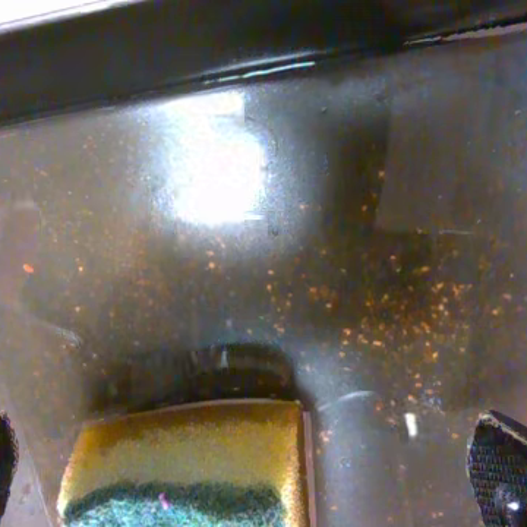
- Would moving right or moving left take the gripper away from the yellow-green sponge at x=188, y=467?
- right
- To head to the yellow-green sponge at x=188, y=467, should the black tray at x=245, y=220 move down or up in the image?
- down
